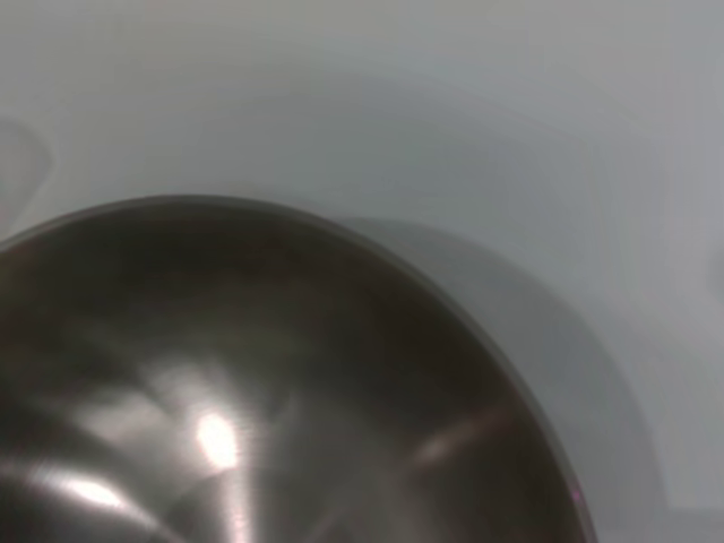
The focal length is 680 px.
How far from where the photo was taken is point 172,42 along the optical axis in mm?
327

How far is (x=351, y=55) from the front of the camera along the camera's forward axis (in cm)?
31.2

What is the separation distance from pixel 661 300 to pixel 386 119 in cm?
13.6

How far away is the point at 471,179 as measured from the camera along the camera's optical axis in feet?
0.945

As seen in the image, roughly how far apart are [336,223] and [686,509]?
0.567 feet

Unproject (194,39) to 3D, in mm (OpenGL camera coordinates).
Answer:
(-83, 110, -325)

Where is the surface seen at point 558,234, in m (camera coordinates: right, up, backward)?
(0.076, 0.016, -0.277)

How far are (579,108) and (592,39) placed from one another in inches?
1.31

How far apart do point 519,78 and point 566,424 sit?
14.7 centimetres

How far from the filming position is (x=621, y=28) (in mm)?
298

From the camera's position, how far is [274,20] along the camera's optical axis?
322 mm

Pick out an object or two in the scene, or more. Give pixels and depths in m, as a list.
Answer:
- table (396, 102): 0.302 m

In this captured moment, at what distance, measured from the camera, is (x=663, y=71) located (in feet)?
0.954

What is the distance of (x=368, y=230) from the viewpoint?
29.0 centimetres

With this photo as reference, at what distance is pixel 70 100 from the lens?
0.326 meters
